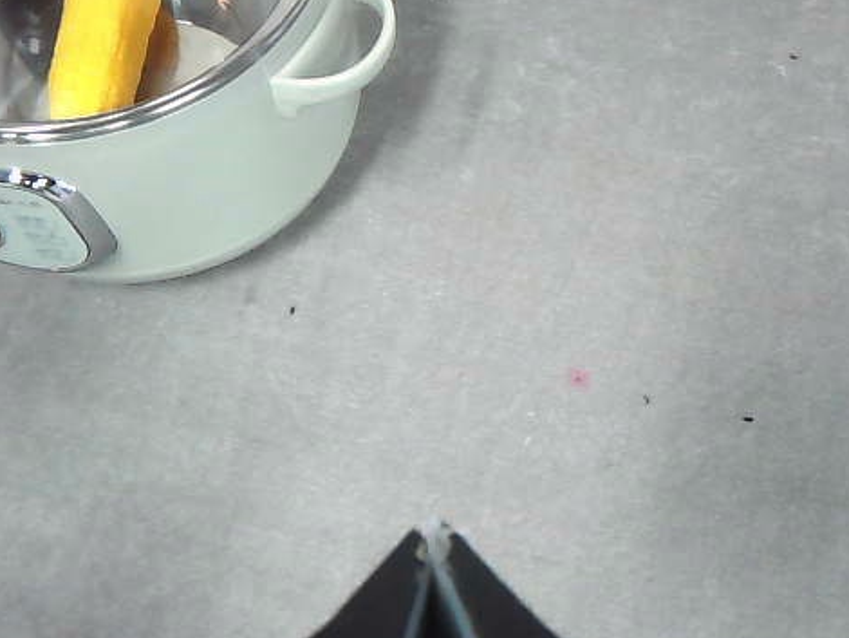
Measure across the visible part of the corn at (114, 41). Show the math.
Actual span ≈ 4.4 cm
Opposite edges: (58, 31), (149, 48)
Span in the image = √((149 − 58)² + (48 − 31)²) = 93 px
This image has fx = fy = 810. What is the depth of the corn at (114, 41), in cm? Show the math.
Depth = focal length × actual span / span in the image = 810 × 4.4 / 93 = 38.3 cm
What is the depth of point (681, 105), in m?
0.50
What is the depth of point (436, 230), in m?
0.47
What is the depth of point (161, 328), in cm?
44.3
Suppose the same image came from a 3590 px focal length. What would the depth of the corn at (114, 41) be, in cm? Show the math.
Depth = focal length × actual span / span in the image = 3590 × 4.4 / 93 = 169.8 cm
